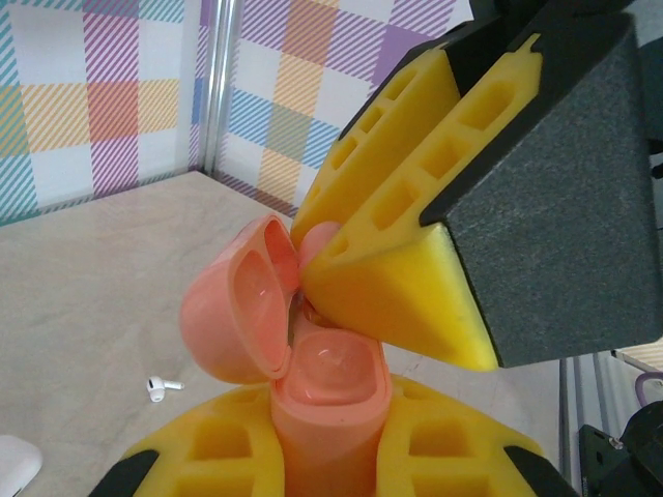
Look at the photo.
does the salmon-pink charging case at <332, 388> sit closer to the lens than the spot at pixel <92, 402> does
Yes.
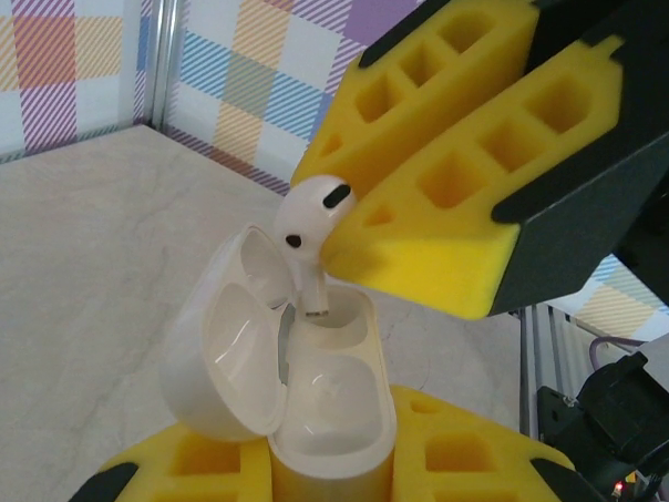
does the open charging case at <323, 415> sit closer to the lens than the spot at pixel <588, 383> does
Yes.
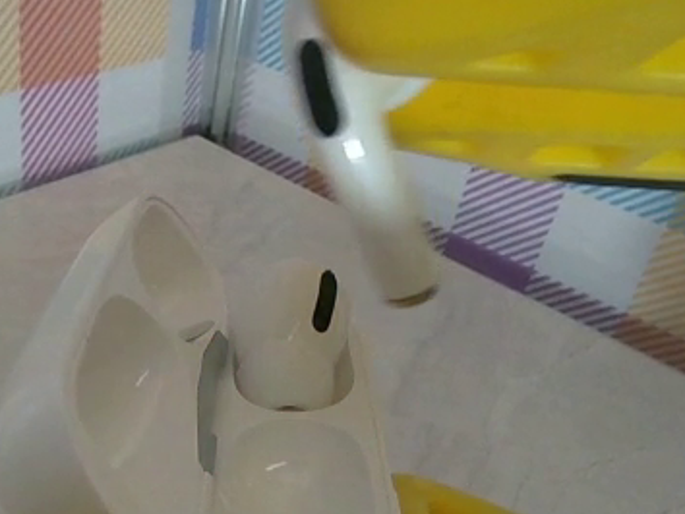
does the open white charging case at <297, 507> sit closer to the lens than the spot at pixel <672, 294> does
Yes.
